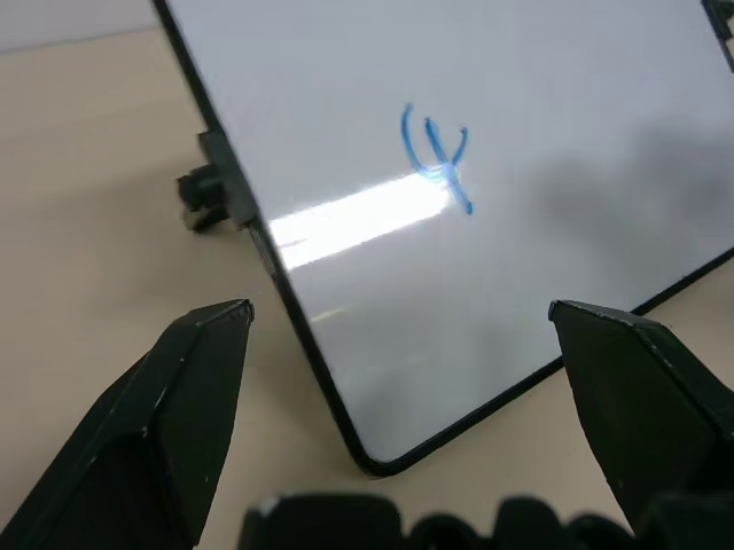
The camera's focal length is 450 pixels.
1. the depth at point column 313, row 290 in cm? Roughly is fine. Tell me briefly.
About 15 centimeters from the camera.
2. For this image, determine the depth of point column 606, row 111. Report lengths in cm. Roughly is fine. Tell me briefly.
Depth: 21 centimeters.
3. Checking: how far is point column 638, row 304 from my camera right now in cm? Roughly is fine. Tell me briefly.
The depth is 20 centimeters.
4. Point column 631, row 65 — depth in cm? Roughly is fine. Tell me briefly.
22 centimeters from the camera.
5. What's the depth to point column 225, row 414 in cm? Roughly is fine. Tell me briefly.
Roughly 9 centimeters.
